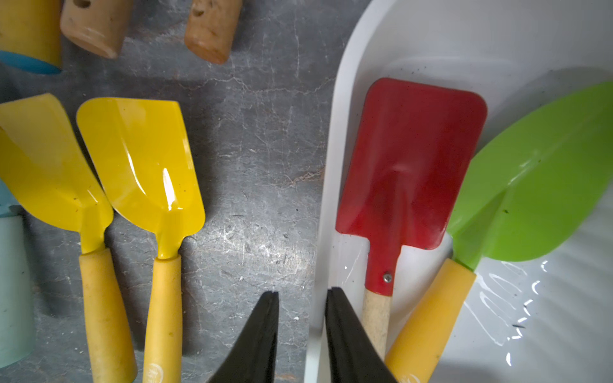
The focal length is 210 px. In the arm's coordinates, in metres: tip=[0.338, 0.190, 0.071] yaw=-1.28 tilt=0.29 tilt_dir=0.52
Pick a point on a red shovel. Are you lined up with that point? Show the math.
Red shovel: at (411, 166)
Where the gripper would land: (308, 244)
Offset right in the picture ≈ 0.059 m
Offset up in the picture ≈ 0.055 m
Picture right, in the arm's axes = (cos(yaw), sin(yaw)) = (cos(-1.28), sin(-1.28)) = (0.287, -0.958)
Picture up, in the arm's axes = (-sin(yaw), cos(yaw)) = (0.958, 0.287)
Move = offset right × picture right + offset up × picture up = 0.059 × (0.287, -0.958) + 0.055 × (0.958, 0.287) = (0.070, -0.041) m
New position = tip + move = (0.338, 0.190) + (0.070, -0.041) = (0.408, 0.149) m
Length of the move = √(0.070² + (-0.041)²) = 0.081 m
Lined up (within 0.02 m)? 0.081 ≥ 0.02, so no
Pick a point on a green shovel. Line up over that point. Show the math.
Green shovel: at (537, 173)
Where the gripper would land: (308, 244)
Offset right in the picture ≈ 0.128 m
Offset up in the picture ≈ 0.054 m
Picture right, in the arm's axes = (cos(yaw), sin(yaw)) = (cos(-1.28), sin(-1.28)) = (0.287, -0.958)
Picture up, in the arm's axes = (-sin(yaw), cos(yaw)) = (0.958, 0.287)
Move = offset right × picture right + offset up × picture up = 0.128 × (0.287, -0.958) + 0.054 × (0.958, 0.287) = (0.088, -0.107) m
New position = tip + move = (0.338, 0.190) + (0.088, -0.107) = (0.426, 0.083) m
Length of the move = √(0.088² + (-0.107)²) = 0.139 m
Lined up to begin with (within 0.02 m)? 0.139 ≥ 0.02, so no
